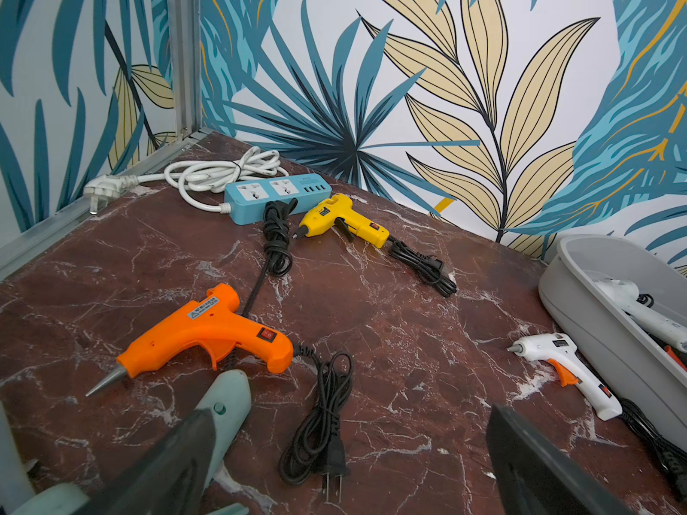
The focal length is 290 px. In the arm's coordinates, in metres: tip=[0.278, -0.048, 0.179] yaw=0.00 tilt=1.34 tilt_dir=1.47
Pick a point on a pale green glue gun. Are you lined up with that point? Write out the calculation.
Pale green glue gun: at (227, 402)
Going straight down, the gripper lands: below the picture
Gap right in the picture ≈ -0.043 m
Gap up in the picture ≈ 0.059 m
Picture right, in the arm's axes = (cos(yaw), sin(yaw)) = (cos(0.00), sin(0.00)) = (1.000, 0.000)
Picture up, in the arm's axes = (-sin(yaw), cos(yaw)) = (0.000, 1.000)
Move = gap right · picture right + gap up · picture up = -0.043 · (1.000, 0.000) + 0.059 · (0.000, 1.000) = (-0.043, 0.059) m
Target = tip + move = (0.278, -0.048) + (-0.043, 0.059) = (0.235, 0.011) m
Distance to move = √((-0.043)² + 0.059²) = 0.073 m
Lined up (within 0.02 m)? 0.073 ≥ 0.02, so no
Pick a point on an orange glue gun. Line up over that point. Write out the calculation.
Orange glue gun: at (211, 329)
Going straight down, the gripper lands: below the picture
Gap right in the picture ≈ -0.073 m
Gap up in the picture ≈ 0.113 m
Picture right, in the arm's axes = (cos(yaw), sin(yaw)) = (cos(0.00), sin(0.00)) = (1.000, 0.000)
Picture up, in the arm's axes = (-sin(yaw), cos(yaw)) = (0.000, 1.000)
Move = gap right · picture right + gap up · picture up = -0.073 · (1.000, 0.000) + 0.113 · (0.000, 1.000) = (-0.073, 0.113) m
Target = tip + move = (0.278, -0.048) + (-0.073, 0.113) = (0.205, 0.065) m
Distance to move = √((-0.073)² + 0.113²) = 0.135 m
Already lined up (within 0.02 m)? 0.135 ≥ 0.02, so no
